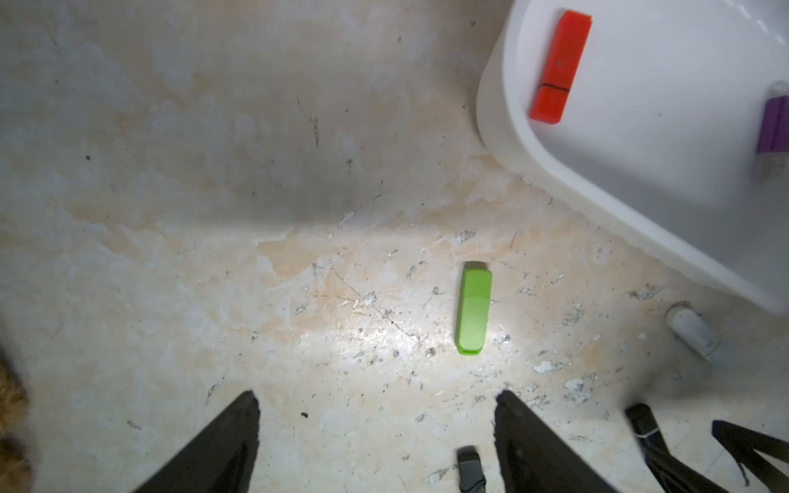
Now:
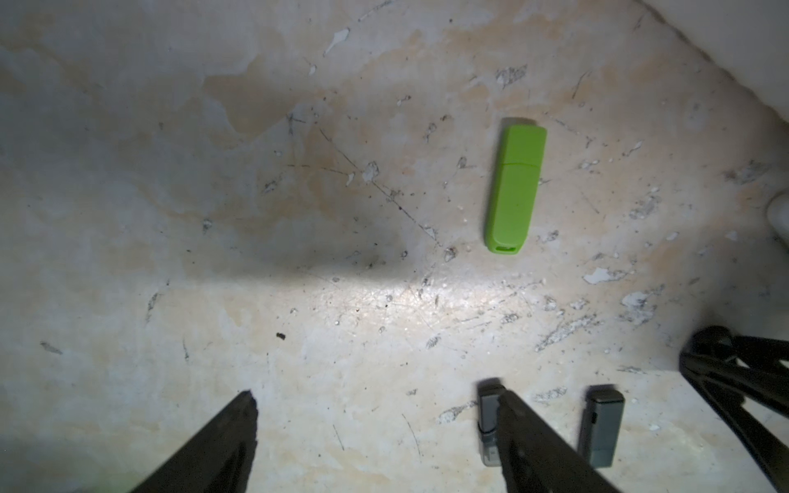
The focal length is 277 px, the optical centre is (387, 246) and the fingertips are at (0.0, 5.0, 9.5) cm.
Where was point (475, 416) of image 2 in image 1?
[457, 477]
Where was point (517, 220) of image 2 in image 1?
[478, 329]
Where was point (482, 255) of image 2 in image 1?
[454, 354]
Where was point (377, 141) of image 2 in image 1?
[375, 279]
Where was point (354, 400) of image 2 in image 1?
[360, 464]
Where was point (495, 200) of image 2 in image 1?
[460, 315]
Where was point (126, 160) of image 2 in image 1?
[201, 295]
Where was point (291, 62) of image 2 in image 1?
[316, 232]
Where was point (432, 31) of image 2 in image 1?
[410, 211]
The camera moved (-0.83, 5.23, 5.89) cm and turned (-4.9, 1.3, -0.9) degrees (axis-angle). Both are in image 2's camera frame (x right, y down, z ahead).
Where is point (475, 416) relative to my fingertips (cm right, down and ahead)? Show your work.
In image 1: (457, 477)
Lens distortion: small
Without the rotation = (457, 477) rotated by (4.9, -1.3, 0.9) degrees = (443, 439)
Parallax in x = 443 - 475 = -32 px
Pixels from centre = 443 - 387 = 56 px
Depth = (focal length * move right - pixels from centre * move ahead) / parallax = (277 * (-0.83) - 56 * 5.89) / (-32) = (-229.91 - 329.84) / (-32) = -559.75 / (-32) = 17.5 cm
Right of the camera ~ 5.6 cm
Down from the camera ~ 10.1 cm
From the fingertips = (right, down, depth) - fingertips = (5.6, 10.1, 17.5) - (0.0, 5.0, 9.5) = (5.6, 5.1, 8.0) cm
Between the fingers? no
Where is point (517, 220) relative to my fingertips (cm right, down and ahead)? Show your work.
In image 1: (478, 329)
Lens distortion: small, but non-square pixels can throw off triangulation
Depth by eye ~ 13.7 cm
Right of the camera = (x - centre x) * depth / focal length = (517 - 387) * 13.7 / 277 = 6.4 cm
Down from the camera = (y - centre y) * depth / focal length = (220 - 246) * 13.7 / 277 = -1.3 cm
From the fingertips = (right, down, depth) - fingertips = (6.4, -1.3, 13.7) - (0.0, 5.0, 9.5) = (6.4, -6.3, 4.2) cm
Between the fingers? no
